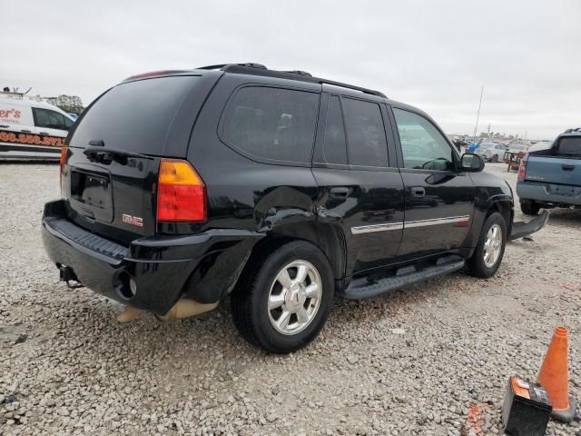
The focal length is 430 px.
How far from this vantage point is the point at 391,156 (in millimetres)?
3547

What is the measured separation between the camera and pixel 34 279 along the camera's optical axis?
3.93m

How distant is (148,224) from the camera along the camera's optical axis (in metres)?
2.34

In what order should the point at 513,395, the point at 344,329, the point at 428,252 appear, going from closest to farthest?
the point at 513,395
the point at 344,329
the point at 428,252

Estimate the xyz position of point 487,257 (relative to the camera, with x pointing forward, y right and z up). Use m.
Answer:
(4.85, 2.22, -0.44)

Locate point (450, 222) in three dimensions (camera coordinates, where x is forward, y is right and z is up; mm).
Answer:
(4094, 1524, -39)

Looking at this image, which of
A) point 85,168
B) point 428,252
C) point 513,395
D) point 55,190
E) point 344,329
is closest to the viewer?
point 513,395

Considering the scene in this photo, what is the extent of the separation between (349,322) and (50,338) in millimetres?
2205

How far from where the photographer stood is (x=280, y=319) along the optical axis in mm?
2816

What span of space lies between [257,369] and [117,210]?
1.31 metres

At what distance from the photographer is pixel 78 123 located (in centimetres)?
319

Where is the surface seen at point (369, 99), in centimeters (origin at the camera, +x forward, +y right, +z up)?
(350, 64, 96)

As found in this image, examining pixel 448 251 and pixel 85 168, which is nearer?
pixel 85 168

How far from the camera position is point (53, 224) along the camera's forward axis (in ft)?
9.68

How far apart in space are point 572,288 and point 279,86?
12.9 feet

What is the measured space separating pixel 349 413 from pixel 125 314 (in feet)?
5.00

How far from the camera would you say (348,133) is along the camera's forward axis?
3.25 metres

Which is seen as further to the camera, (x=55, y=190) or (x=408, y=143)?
(x=55, y=190)

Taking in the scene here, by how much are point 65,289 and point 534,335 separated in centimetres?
394

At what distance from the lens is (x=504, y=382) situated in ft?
9.04

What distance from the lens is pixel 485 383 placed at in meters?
2.74

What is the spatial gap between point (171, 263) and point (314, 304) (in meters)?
1.14

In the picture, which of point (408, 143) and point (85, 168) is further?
point (408, 143)
